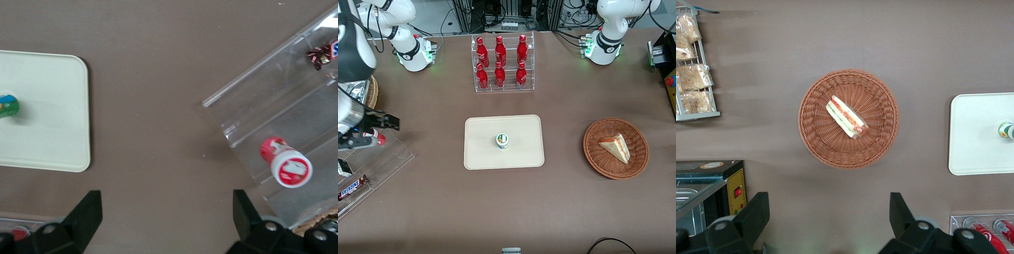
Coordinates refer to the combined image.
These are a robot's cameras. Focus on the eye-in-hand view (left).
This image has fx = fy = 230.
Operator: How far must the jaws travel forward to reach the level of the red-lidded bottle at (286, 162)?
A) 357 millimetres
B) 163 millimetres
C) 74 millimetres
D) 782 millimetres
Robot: B
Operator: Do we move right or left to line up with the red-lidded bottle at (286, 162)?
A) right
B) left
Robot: A
